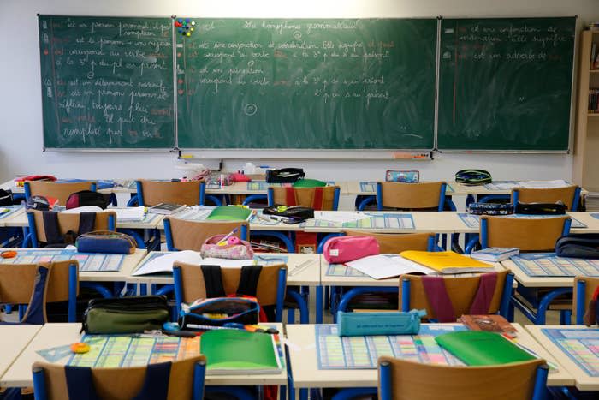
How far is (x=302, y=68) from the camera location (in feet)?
24.5

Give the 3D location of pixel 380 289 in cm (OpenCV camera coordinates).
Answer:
(38, 42, 344)

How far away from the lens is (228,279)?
306cm

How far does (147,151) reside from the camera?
7.61 metres

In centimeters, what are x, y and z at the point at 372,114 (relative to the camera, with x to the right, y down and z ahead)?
(75, -88, 751)

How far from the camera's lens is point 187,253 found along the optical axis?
3672mm

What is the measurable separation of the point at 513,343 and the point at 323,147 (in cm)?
522

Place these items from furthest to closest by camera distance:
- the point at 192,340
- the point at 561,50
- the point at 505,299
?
the point at 561,50 > the point at 505,299 > the point at 192,340

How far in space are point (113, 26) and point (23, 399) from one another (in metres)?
5.18

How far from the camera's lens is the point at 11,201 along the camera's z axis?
5410 mm

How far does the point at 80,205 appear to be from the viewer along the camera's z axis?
5.05 m

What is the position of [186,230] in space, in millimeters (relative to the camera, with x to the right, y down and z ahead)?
(-642, 175, 4125)

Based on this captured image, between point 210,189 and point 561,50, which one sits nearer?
point 210,189

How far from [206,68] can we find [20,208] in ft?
9.60

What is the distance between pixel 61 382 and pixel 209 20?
5798 mm

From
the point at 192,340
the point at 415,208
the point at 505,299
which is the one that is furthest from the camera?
the point at 415,208

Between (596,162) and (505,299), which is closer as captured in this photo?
(505,299)

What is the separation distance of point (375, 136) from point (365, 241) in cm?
405

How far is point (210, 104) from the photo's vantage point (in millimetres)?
7516

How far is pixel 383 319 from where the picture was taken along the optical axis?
2.59 m

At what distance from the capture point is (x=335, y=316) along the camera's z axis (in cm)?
386

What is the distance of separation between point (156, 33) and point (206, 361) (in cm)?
577

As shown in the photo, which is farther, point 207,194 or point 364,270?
point 207,194
